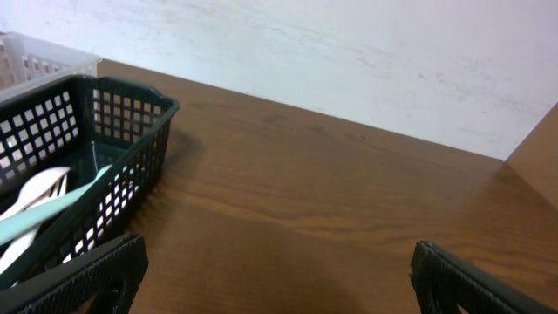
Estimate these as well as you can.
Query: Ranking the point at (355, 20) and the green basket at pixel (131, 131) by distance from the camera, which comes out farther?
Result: It would be the point at (355, 20).
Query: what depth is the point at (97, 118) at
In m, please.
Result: That's 0.337 m.
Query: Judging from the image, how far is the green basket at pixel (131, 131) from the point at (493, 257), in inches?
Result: 19.1 in or so.
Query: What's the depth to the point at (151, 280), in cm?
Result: 23.6 cm.
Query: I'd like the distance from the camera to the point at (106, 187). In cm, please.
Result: Approximately 21.5 cm.
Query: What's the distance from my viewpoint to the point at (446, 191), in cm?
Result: That's 47.3 cm.
